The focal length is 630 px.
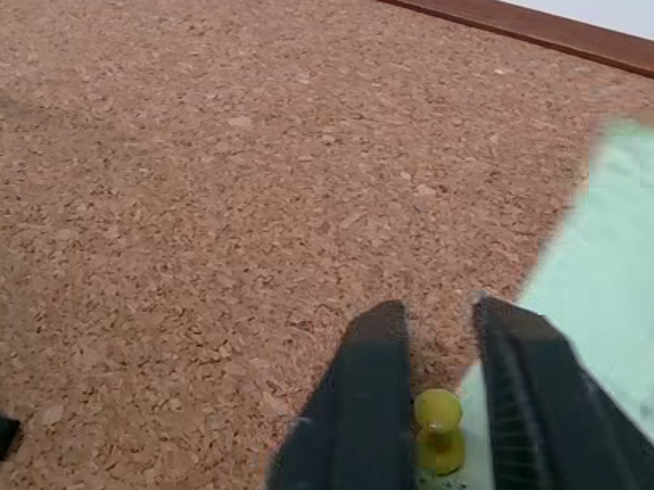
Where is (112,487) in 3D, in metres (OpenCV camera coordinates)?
(-0.032, 0.036, 0.094)

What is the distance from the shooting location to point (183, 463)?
0.096 m

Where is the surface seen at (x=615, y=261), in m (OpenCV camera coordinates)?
(0.057, 0.003, 0.120)

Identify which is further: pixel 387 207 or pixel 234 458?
pixel 387 207

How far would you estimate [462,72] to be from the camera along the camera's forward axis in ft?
0.581

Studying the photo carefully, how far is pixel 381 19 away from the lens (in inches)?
8.01

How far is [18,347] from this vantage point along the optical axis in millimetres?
114

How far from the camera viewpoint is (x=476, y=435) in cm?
9.4

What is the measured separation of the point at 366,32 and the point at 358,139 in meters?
0.058

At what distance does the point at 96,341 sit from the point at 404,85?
0.106m

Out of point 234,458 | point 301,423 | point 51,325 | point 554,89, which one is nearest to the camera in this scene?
point 301,423

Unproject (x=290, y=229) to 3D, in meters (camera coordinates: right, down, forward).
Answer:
(-0.007, -0.003, 0.132)

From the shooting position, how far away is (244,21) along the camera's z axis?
206mm

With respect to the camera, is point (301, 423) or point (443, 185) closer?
point (301, 423)

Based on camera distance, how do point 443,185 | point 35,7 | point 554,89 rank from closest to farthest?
1. point 443,185
2. point 554,89
3. point 35,7

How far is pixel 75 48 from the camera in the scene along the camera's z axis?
198 mm

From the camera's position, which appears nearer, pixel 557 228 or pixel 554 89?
pixel 557 228

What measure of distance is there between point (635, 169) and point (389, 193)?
5.8 cm

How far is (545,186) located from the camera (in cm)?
13.8

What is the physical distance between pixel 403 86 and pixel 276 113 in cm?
3.6

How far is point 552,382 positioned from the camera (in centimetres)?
7.2

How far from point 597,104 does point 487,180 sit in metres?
0.047

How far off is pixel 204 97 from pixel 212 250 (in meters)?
0.061
